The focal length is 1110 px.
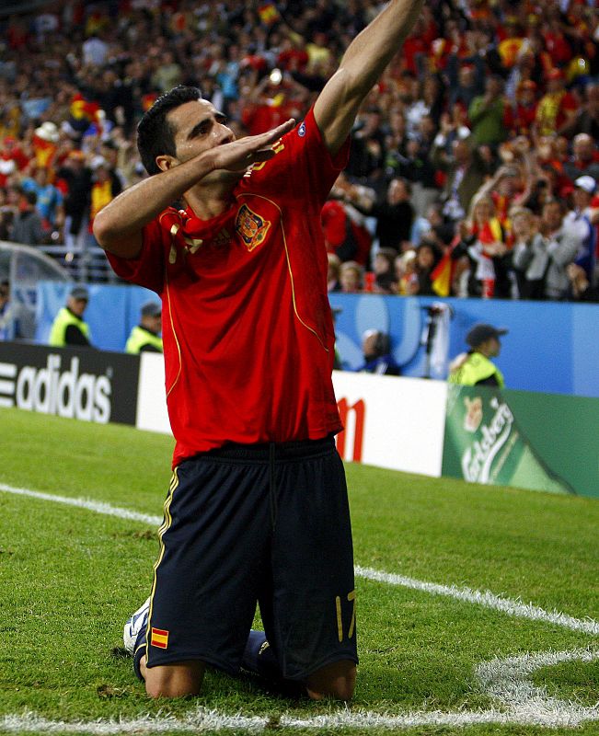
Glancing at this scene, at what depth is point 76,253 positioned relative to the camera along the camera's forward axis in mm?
17531

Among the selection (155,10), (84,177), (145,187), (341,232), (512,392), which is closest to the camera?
(145,187)

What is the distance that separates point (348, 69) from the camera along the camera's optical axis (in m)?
3.14

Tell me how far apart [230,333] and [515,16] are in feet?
39.9

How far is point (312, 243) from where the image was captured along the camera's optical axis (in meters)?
3.45

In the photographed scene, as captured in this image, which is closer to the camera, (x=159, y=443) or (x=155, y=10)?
(x=159, y=443)

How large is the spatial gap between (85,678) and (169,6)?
22.0 m

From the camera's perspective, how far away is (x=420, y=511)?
7.64 metres

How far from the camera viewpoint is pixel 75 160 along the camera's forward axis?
17969 mm

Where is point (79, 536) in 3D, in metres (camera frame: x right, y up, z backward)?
(-1.20, -0.92, -6.05)

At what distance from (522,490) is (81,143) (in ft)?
45.6

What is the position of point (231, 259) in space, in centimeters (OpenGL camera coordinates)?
(-21, 33, -342)

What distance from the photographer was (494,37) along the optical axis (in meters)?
14.4

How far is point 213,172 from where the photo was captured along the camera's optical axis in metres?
3.31

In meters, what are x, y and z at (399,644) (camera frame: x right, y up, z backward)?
(0.39, -1.07, -4.27)

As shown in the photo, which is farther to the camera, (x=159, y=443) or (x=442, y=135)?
(x=442, y=135)

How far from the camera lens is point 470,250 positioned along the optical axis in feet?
38.0

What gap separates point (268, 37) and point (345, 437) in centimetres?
1082

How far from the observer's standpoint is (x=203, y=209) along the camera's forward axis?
346 centimetres

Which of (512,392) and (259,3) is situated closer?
(512,392)

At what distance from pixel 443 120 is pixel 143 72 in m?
9.16

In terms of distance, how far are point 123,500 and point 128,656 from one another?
347cm

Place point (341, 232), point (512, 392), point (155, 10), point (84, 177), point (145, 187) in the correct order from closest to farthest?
point (145, 187) < point (512, 392) < point (341, 232) < point (84, 177) < point (155, 10)
